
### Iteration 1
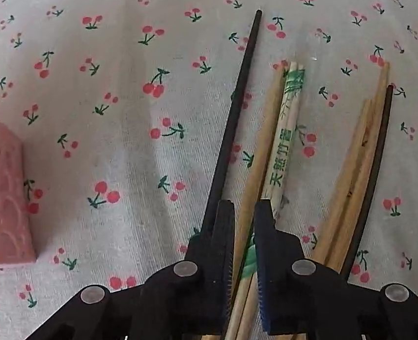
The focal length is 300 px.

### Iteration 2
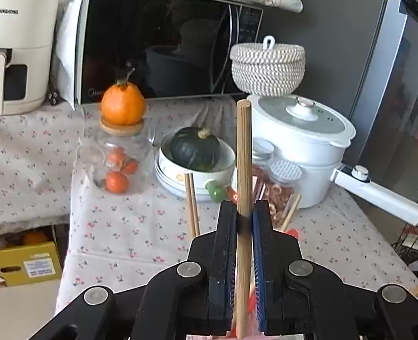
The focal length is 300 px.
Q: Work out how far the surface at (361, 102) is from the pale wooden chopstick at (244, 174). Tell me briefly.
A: Estimated: 746 mm.
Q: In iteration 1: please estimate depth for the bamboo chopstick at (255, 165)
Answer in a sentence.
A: I'd estimate 154 mm.
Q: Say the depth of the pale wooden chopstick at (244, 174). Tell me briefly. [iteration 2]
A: Roughly 124 mm.
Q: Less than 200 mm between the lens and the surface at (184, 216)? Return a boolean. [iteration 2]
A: false
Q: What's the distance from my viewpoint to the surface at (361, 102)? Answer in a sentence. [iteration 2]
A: It's roughly 729 mm from the lens.
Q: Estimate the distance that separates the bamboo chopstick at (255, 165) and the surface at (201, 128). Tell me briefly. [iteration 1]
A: Estimated: 34 mm.
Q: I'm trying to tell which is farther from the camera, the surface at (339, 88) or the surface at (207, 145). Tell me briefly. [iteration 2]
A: Probably the surface at (339, 88).
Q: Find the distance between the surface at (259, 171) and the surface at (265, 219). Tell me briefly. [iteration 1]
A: Best guess: 48 mm.
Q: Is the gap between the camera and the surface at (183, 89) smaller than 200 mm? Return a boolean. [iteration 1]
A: true
